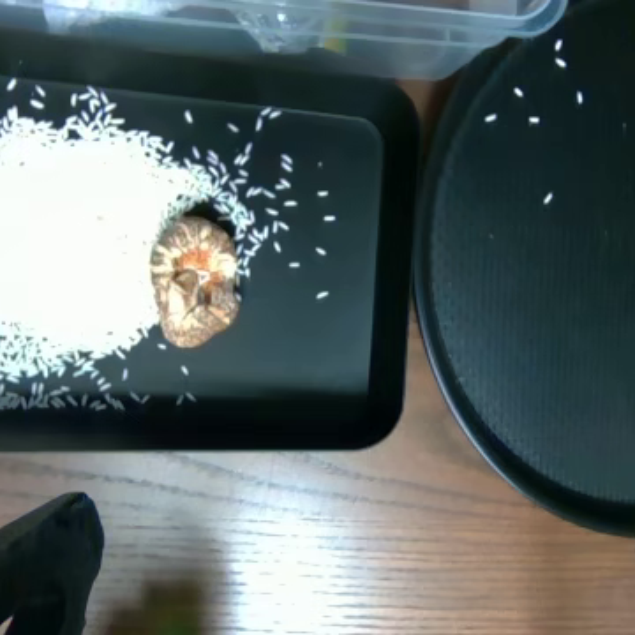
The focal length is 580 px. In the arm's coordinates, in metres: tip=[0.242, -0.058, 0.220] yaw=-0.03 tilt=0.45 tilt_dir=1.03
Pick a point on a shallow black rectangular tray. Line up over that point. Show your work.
Shallow black rectangular tray: at (293, 380)
Going straight down, the gripper lands at: (274, 349)
Error right in the picture ≈ 0.011 m
Error up in the picture ≈ -0.017 m
Picture right, in the arm's axes = (cos(yaw), sin(yaw)) = (cos(-0.03), sin(-0.03)) = (1.000, -0.030)
Picture up, in the arm's axes = (-sin(yaw), cos(yaw)) = (0.030, 1.000)
Move = error right * picture right + error up * picture up = 0.011 * (1.000, -0.030) + (-0.017) * (0.030, 1.000) = (0.010, -0.017) m
New position = tip + move = (0.242, -0.058) + (0.010, -0.017) = (0.252, -0.075) m
Distance to move = sqrt(0.010^2 + (-0.017)^2) = 0.01972 m
Lined up before moving (within 0.02 m)? 0.01972 < 0.02, so yes
